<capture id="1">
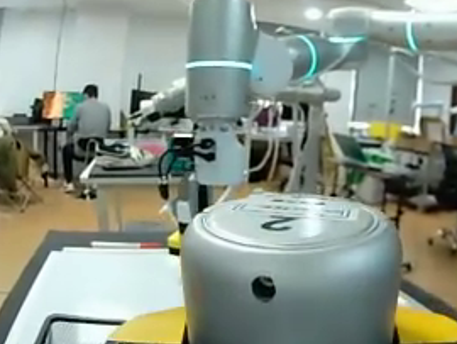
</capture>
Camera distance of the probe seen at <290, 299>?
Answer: Approximately 0.06 m
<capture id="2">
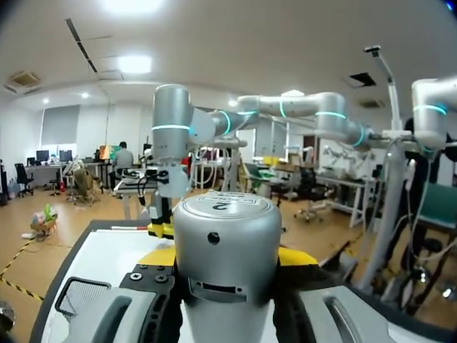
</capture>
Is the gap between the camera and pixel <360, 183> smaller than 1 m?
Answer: No
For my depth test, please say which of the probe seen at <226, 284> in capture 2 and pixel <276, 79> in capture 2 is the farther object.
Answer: Pixel <276, 79> in capture 2
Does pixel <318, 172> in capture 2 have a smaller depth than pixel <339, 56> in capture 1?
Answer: No
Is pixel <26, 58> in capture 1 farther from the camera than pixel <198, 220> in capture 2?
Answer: Yes
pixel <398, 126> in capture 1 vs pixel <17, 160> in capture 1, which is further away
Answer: Pixel <398, 126> in capture 1
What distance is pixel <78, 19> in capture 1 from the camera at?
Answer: Approximately 4.45 m
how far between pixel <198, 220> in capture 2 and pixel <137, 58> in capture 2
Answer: Approximately 3.23 m
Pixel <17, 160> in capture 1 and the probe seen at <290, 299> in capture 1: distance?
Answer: Approximately 3.77 m
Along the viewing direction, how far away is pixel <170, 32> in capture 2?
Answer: Approximately 1.71 m
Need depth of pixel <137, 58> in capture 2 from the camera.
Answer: Approximately 2.20 m
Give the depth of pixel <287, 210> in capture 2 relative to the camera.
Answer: Approximately 3.26 m
